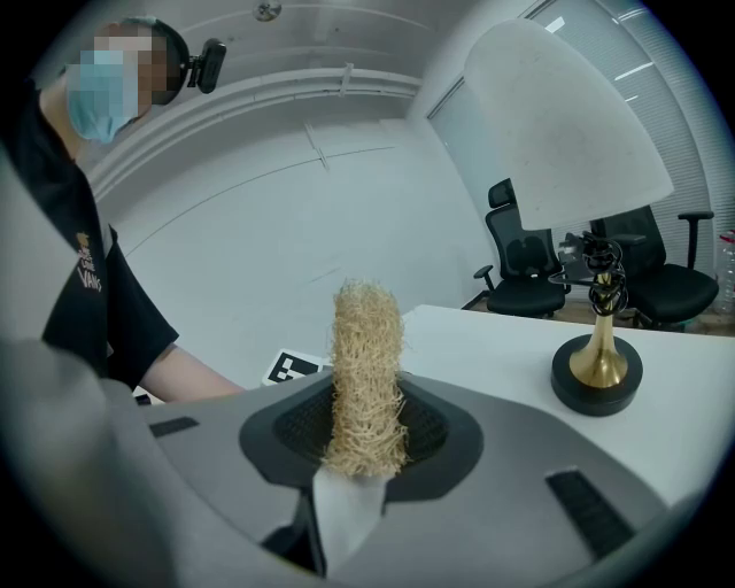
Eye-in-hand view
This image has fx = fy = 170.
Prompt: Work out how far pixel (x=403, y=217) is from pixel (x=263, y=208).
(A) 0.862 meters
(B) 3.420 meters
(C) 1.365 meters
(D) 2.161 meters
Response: C

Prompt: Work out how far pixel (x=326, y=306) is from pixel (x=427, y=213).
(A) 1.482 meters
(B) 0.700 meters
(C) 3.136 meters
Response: A

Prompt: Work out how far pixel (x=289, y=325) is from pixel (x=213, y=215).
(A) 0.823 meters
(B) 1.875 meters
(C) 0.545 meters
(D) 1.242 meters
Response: D

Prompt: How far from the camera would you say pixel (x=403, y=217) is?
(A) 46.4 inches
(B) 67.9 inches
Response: B

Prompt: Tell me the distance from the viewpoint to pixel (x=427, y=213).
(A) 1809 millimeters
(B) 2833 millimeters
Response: A

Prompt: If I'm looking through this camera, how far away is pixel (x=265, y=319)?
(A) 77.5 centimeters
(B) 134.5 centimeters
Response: B

